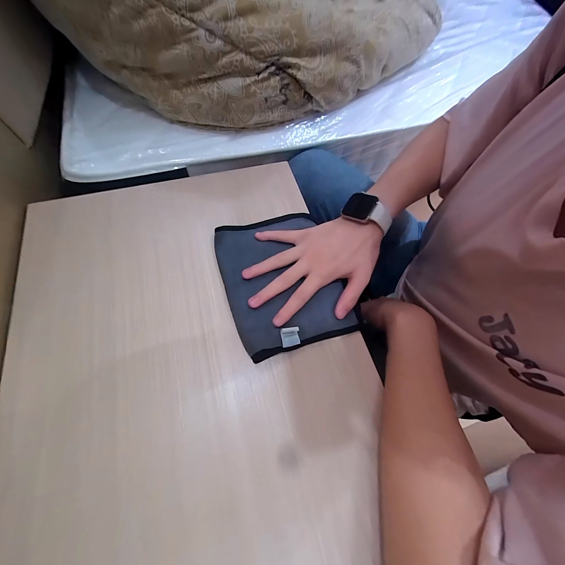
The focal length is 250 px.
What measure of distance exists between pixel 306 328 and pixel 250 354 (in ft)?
0.236

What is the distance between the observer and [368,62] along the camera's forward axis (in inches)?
18.00

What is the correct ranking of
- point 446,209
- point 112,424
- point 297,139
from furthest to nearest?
point 297,139 → point 446,209 → point 112,424

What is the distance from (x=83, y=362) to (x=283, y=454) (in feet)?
0.793

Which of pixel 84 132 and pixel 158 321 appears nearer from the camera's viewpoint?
pixel 158 321

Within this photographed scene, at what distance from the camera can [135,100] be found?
0.488 metres

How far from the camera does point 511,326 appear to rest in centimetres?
21.8

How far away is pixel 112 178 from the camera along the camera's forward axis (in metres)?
0.419

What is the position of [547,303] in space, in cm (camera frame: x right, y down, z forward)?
(19.9, 1.6, 18.5)

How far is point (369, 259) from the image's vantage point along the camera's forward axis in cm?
30.8

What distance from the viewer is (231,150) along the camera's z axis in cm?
45.0

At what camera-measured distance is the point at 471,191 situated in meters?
0.267

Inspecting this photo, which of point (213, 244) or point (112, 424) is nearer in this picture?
point (112, 424)

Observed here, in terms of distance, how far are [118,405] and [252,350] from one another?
6.03 inches

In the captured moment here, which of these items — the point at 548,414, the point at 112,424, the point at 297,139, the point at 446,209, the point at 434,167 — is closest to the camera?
the point at 548,414

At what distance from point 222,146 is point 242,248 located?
233 millimetres

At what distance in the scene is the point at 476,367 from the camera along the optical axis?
266mm

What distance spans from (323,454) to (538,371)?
200 mm

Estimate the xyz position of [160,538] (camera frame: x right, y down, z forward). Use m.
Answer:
(-0.107, 0.225, 0.217)

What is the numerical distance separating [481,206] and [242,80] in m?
0.387

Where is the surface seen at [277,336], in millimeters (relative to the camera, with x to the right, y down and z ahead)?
(-6, 63, 289)

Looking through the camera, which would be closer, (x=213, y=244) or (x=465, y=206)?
(x=465, y=206)

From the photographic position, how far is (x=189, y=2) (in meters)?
0.317
